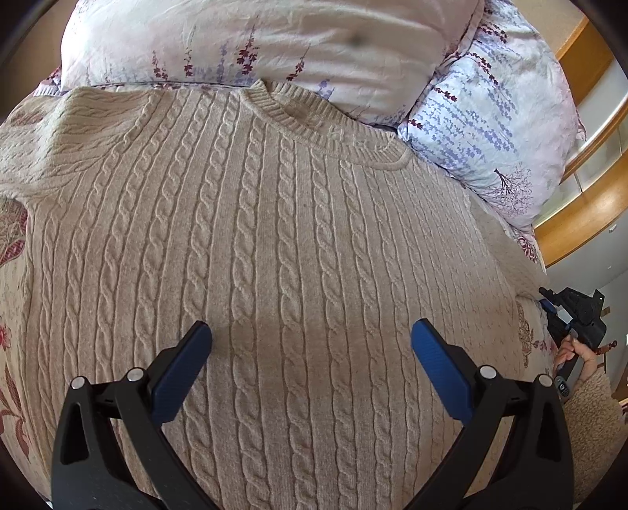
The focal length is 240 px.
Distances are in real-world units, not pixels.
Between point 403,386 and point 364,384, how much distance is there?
32mm

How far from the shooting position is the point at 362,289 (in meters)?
0.160

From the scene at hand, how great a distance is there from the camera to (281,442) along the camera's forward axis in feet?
0.320

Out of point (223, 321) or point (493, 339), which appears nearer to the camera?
point (223, 321)

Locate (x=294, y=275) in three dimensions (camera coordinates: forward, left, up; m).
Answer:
(0.144, 0.011, -0.012)

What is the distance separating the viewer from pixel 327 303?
0.145 metres

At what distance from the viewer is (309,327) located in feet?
0.439

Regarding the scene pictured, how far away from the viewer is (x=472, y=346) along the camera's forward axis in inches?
6.94

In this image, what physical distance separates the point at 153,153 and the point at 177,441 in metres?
0.191

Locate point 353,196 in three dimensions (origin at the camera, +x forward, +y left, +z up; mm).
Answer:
(197, -35, 50)

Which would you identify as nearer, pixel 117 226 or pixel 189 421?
pixel 189 421

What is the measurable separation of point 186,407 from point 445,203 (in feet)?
1.049

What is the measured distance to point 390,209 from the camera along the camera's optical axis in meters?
0.210

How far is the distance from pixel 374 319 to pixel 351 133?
0.695ft

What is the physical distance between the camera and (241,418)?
0.098 metres

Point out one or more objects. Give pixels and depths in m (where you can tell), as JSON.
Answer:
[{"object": "wooden headboard", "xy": [580, 220]}, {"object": "pale blue floral pillow", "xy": [490, 130], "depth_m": 0.241}, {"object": "pink floral pillow", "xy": [255, 43]}, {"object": "beige cable-knit sweater", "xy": [282, 235]}]

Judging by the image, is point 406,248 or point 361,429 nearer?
point 361,429

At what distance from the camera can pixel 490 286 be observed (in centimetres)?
22.9
